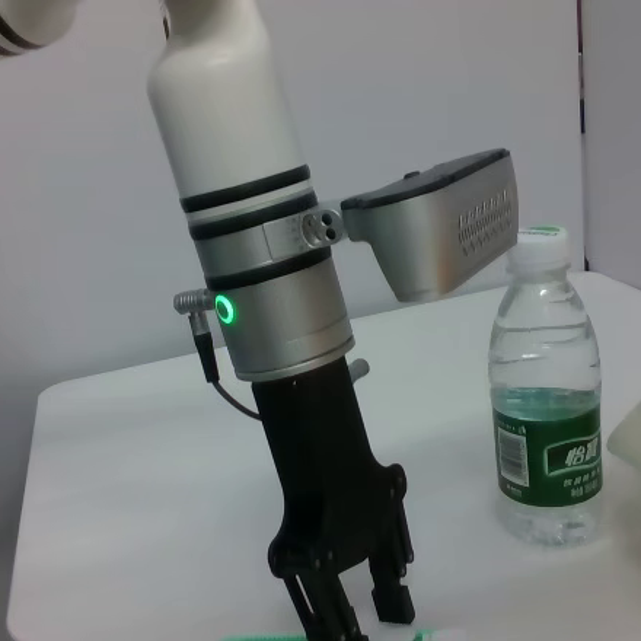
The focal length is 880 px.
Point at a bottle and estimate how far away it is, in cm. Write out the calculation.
Position in the image: (545, 382)
Opposite edges: (541, 226), (549, 545)
Span in the image = sqrt((549 - 541)^2 + (545 - 226)^2) = 319 px
Physical span: about 18.0 cm
Distance from the camera = focal length * physical span / span in the image = 880 * 18.0 / 319 = 49.7 cm
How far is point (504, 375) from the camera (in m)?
0.483
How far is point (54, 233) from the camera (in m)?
0.850
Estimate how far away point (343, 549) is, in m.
0.392
